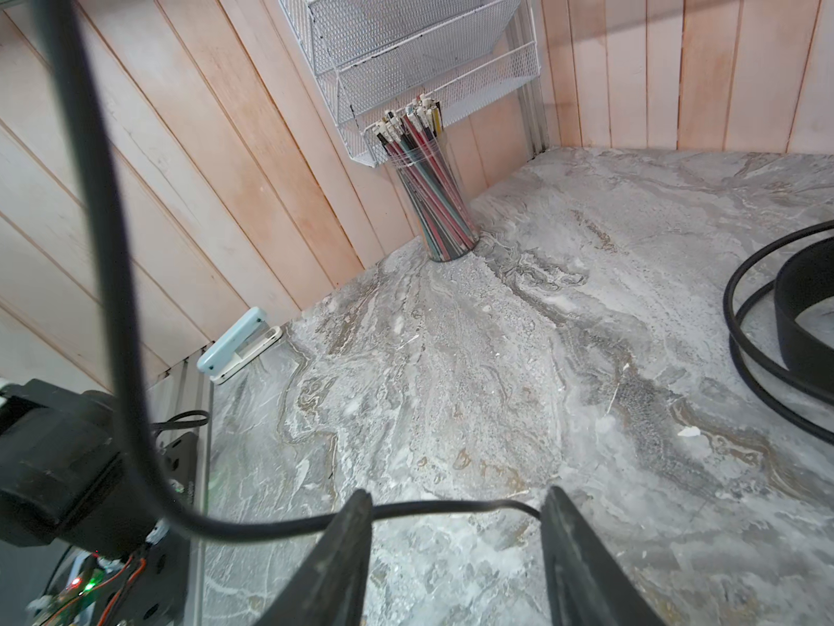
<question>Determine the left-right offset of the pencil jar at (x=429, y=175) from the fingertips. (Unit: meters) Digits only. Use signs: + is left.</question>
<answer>+0.027</answer>
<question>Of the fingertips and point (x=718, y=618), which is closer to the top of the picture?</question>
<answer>the fingertips</answer>
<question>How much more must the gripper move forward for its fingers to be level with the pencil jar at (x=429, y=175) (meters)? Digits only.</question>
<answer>0.406</answer>
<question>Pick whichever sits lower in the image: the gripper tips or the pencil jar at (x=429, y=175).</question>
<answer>the gripper tips</answer>
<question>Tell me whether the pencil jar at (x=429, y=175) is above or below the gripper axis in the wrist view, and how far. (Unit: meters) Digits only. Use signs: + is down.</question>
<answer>-0.027</answer>
